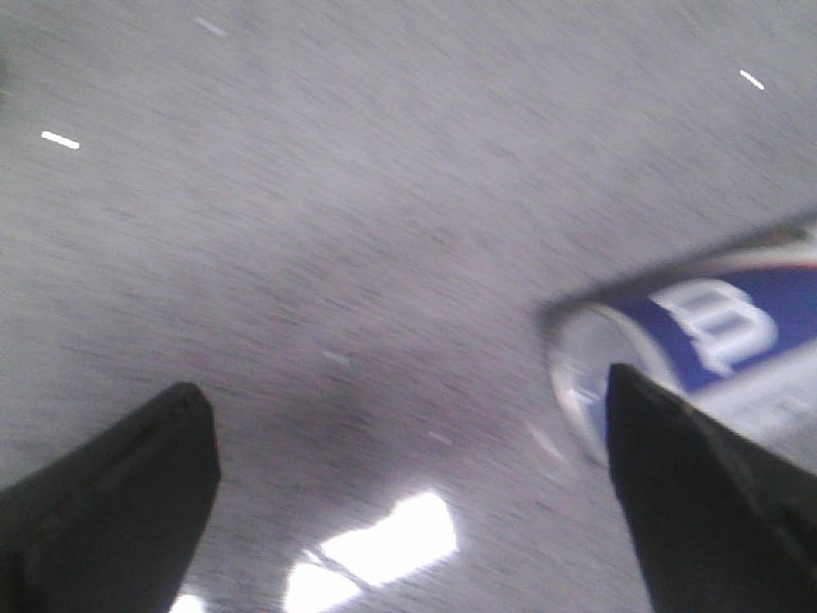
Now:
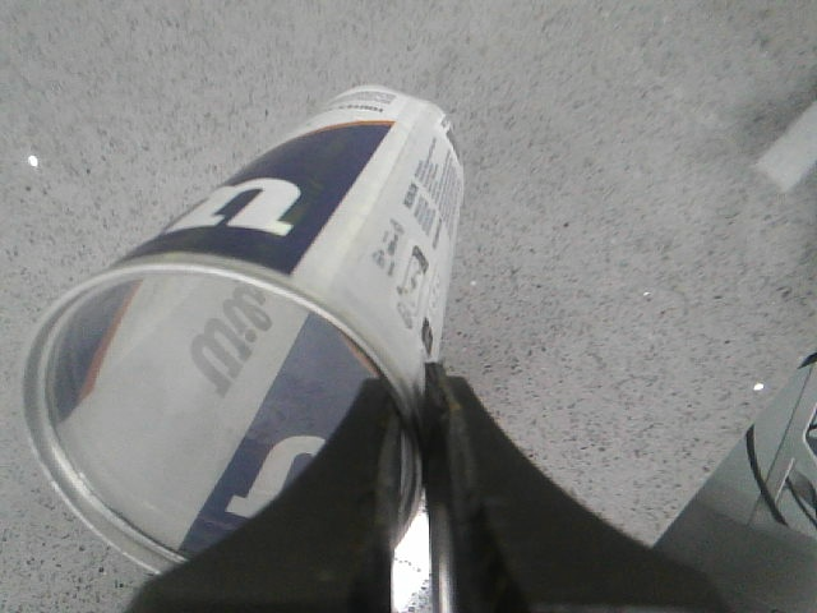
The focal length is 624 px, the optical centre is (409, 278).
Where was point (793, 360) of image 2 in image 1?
out of view
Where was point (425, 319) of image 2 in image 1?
moved
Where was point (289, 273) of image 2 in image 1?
moved
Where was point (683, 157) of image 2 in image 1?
out of view
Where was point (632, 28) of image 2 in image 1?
out of view
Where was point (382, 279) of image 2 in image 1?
moved
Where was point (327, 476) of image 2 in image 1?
on the gripper
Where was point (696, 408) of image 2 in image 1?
out of view
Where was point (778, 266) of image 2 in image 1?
out of view
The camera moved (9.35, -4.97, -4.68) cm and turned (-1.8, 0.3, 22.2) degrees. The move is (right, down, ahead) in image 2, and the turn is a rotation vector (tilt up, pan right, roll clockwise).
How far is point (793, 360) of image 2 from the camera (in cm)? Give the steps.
Same point in image 1: out of view, so can't triangulate
Depth ≈ 35.2 cm
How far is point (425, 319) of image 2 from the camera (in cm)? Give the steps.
Same point in image 1: it moved, so can't triangulate
Depth ≈ 14.0 cm
